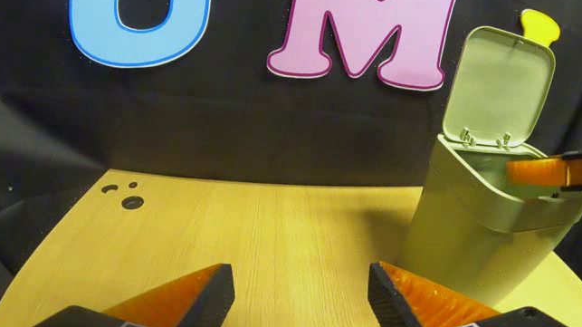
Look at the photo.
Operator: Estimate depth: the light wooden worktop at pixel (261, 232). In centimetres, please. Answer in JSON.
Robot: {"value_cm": 54}
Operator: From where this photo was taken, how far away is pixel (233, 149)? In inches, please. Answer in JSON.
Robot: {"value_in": 24}
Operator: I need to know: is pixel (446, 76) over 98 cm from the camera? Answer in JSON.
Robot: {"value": false}
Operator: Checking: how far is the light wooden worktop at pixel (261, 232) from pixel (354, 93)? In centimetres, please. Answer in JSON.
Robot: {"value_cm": 35}
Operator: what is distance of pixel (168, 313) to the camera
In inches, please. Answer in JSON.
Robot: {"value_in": 4}
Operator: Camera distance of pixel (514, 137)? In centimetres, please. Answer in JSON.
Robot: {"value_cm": 39}
